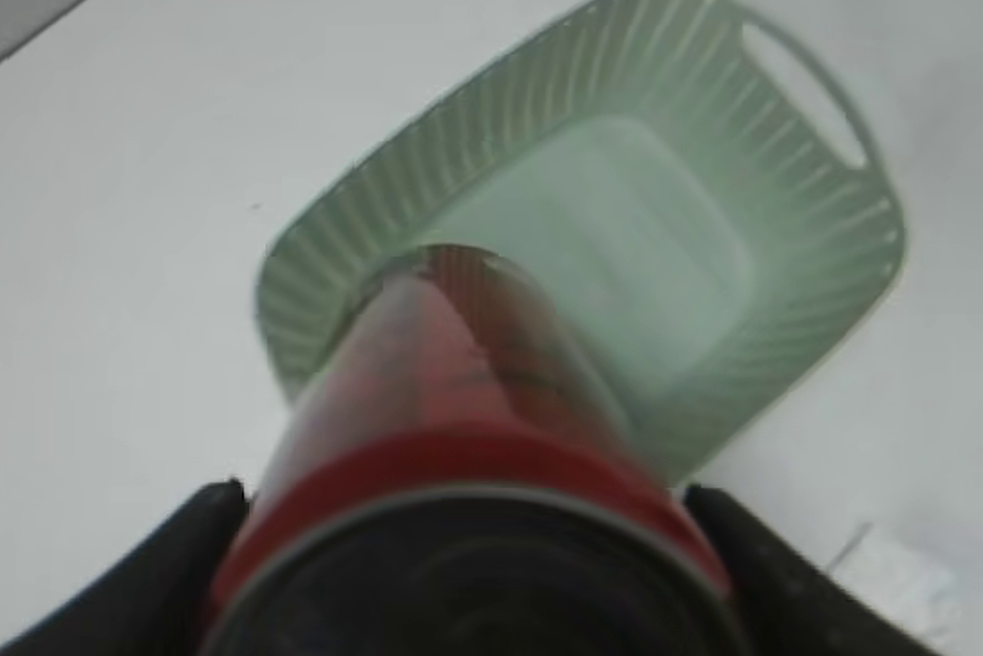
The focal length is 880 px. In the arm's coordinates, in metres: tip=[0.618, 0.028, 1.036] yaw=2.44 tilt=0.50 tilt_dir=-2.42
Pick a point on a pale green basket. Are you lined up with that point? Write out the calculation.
Pale green basket: at (803, 163)
Going straight down, the gripper lands at: (463, 558)
Error right in the image ≈ 0.162 m
Error up in the image ≈ 0.132 m
Image right, in the arm's axes = (cos(yaw), sin(yaw)) = (cos(2.44), sin(2.44)) = (-0.764, 0.645)
Image up, in the arm's axes = (-sin(yaw), cos(yaw)) = (-0.645, -0.764)
Move = error right * image right + error up * image up = 0.162 * (-0.764, 0.645) + 0.132 * (-0.645, -0.764) = (-0.209, 0.004) m
New position = tip + move = (0.618, 0.028) + (-0.209, 0.004) = (0.409, 0.032) m
Length of the move = sqrt((-0.209)^2 + 0.004^2) = 0.209 m
Lined up (within 0.02 m)? 0.209 >= 0.02, so no
